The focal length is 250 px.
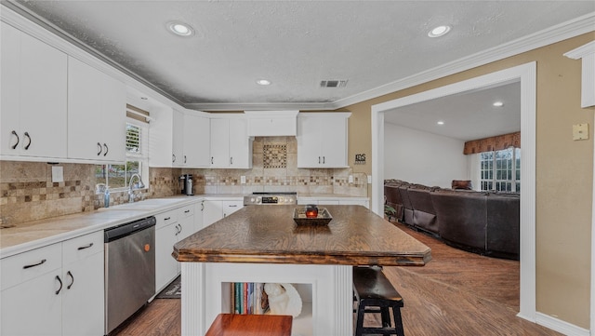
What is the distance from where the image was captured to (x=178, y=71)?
276cm

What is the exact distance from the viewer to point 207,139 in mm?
3920

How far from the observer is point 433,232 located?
460 centimetres

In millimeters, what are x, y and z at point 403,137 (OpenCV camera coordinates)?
(3554, -1024, 8281)

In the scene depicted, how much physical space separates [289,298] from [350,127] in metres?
3.04

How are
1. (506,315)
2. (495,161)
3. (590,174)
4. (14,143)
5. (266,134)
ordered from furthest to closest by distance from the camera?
(495,161), (266,134), (506,315), (590,174), (14,143)

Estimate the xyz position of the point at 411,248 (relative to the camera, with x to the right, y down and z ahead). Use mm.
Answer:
(468, 329, 1020)

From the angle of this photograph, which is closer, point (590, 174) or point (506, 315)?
point (590, 174)

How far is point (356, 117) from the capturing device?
3.81 meters

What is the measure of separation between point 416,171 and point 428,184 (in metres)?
0.58

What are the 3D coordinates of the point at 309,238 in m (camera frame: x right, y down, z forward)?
(0.06, 0.34, 1.18)

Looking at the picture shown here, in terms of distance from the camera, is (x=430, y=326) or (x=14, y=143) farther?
(x=430, y=326)

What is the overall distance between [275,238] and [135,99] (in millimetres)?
2664

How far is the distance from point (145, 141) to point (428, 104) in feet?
17.4

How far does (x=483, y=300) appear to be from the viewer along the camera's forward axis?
2426mm

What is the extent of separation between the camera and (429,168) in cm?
845

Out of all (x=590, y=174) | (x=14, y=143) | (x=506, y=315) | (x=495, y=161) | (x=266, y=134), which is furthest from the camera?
(x=495, y=161)

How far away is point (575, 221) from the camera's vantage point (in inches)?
74.0

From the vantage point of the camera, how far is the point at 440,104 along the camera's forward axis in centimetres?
524

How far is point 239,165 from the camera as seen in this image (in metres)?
3.98

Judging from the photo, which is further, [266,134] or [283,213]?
[266,134]

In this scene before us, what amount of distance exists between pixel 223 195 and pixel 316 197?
1.44 m

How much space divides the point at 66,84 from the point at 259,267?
1892 mm
